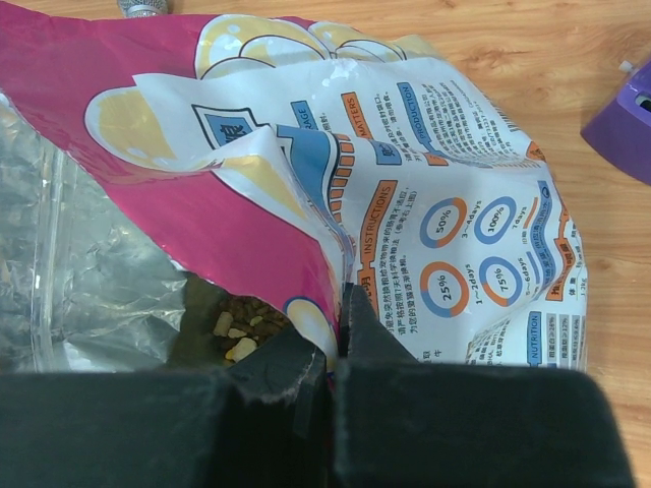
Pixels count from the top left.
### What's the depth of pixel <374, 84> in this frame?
17.4 cm

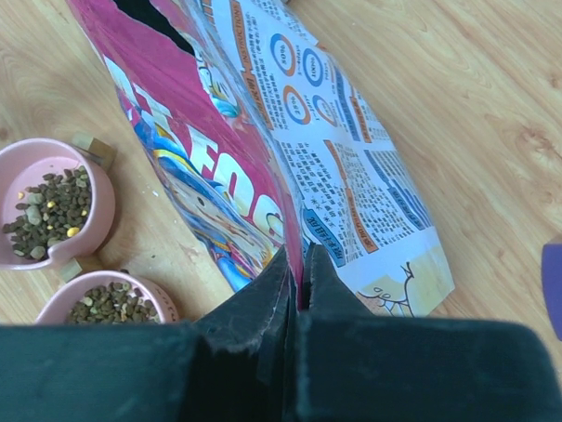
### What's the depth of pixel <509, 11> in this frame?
41.8 cm

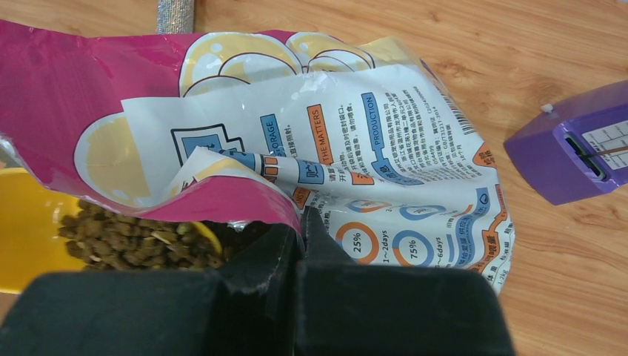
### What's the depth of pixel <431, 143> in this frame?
17.9 cm

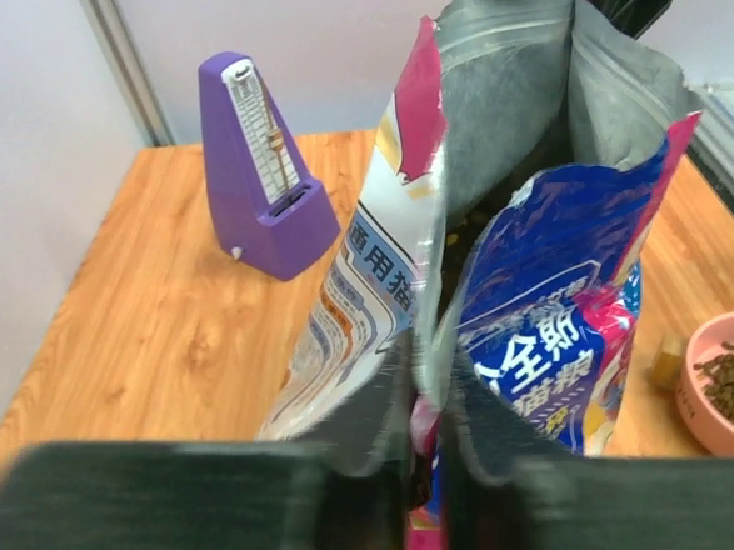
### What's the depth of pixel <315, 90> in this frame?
76.0 cm

